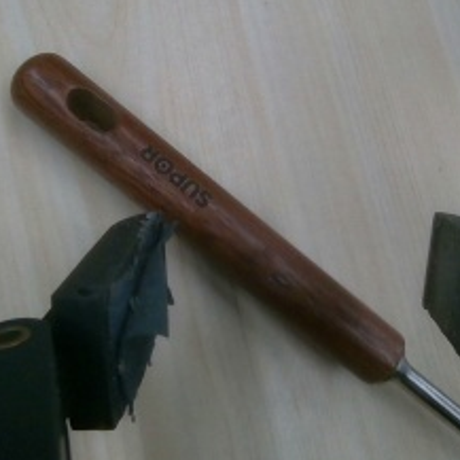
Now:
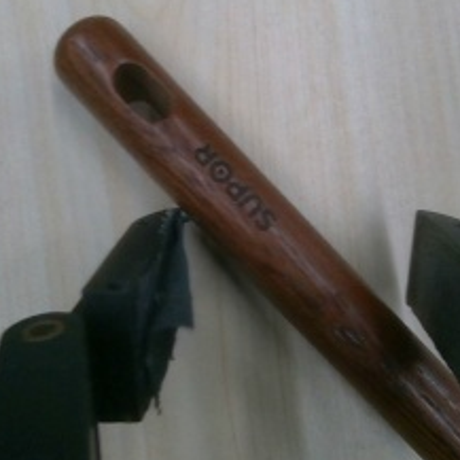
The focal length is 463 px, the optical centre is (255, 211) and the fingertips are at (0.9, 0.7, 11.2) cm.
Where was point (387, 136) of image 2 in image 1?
[296, 125]
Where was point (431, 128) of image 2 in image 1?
[327, 118]
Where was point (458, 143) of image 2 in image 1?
[348, 127]
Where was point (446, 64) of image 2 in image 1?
[331, 72]
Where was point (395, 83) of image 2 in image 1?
[296, 87]
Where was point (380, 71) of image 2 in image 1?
[284, 78]
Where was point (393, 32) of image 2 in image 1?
[290, 50]
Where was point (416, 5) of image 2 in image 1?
[304, 31]
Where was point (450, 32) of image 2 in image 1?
[331, 50]
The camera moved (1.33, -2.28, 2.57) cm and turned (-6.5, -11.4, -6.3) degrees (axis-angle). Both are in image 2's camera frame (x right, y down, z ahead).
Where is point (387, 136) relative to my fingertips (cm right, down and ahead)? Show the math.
Match in image 1: (296, 125)
Lens distortion: small
Corrected for the turn = (296, 125) rotated by (6.5, 11.4, 6.3) degrees = (407, 75)
Shift in y = 75 - 136 = -61 px
Pixels from centre = 75 - 211 = -136 px
Depth = (focal length * move down - pixels from centre * move ahead) / shift = (463 * (-2.28) - (-136) * 2.57) / (-61) = (-1055.64 - (-349.52)) / (-61) = -706.12 / (-61) = 11.6 cm
Right of the camera = (x - centre x) * depth / focal length = (387 - 255) * 11.6 / 463 = 3.3 cm
Down from the camera = (y - centre y) * depth / focal length = (136 - 211) * 11.6 / 463 = -1.9 cm
Offset = (right, down, depth) - fingertips = (3.3, -1.9, 11.6) - (0.9, 0.7, 11.2) = (2.4, -2.6, 0.4) cm
Between the fingers? no
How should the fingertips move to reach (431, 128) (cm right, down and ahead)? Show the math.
Match in image 1: (327, 118)
Lens distortion: small
Corrected for the turn = (327, 118) rotated by (6.5, 11.4, 6.3) degrees = (443, 69)
Shift in y = 69 - 128 = -59 px
Pixels from centre = 69 - 211 = -142 px
Depth = (focal length * move down - pixels from centre * move ahead) / shift = (463 * (-2.28) - (-142) * 2.57) / (-59) = (-1055.64 - (-364.94)) / (-59) = -690.7 / (-59) = 11.7 cm
Right of the camera = (x - centre x) * depth / focal length = (431 - 255) * 11.7 / 463 = 4.4 cm
Down from the camera = (y - centre y) * depth / focal length = (128 - 211) * 11.7 / 463 = -2.1 cm
Offset = (right, down, depth) - fingertips = (4.4, -2.1, 11.7) - (0.9, 0.7, 11.2) = (3.5, -2.8, 0.5) cm
Between the fingers? no
